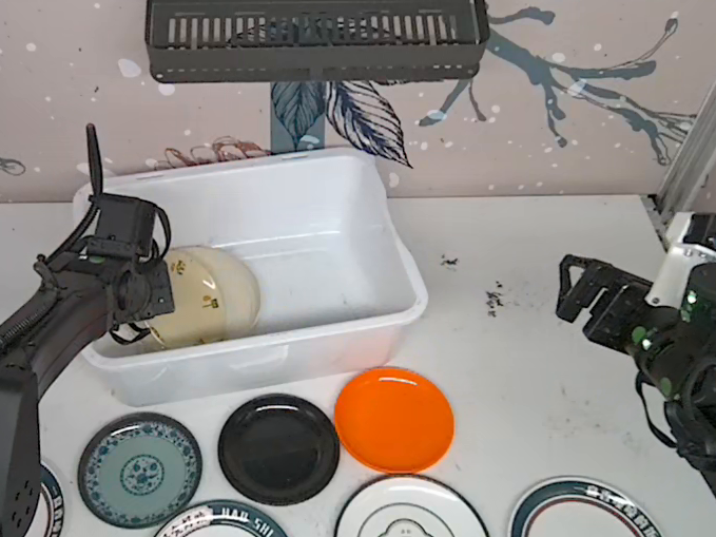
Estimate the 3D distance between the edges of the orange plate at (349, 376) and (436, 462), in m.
0.155
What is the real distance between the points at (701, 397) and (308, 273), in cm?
64.2
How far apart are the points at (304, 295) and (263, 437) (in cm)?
24.0
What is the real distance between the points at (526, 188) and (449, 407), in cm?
47.0
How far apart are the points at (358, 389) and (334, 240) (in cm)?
27.7
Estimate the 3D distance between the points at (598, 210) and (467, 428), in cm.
49.7
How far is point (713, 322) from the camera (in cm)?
57.9
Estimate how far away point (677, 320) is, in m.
0.617
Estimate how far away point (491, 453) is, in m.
0.962
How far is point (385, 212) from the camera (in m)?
1.047
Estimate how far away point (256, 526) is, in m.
0.888
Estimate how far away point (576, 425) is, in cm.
98.5
